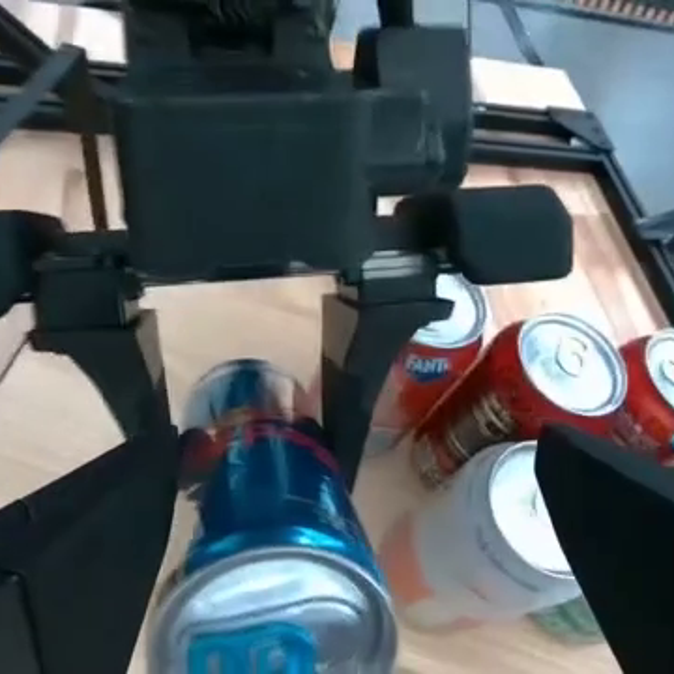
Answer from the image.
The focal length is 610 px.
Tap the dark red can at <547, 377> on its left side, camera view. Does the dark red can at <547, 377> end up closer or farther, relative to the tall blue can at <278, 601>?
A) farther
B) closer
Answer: A
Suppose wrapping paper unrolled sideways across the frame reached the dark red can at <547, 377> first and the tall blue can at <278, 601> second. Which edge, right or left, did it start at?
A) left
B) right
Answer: B
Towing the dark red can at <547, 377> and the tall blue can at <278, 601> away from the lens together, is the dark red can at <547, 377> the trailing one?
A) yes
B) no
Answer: B
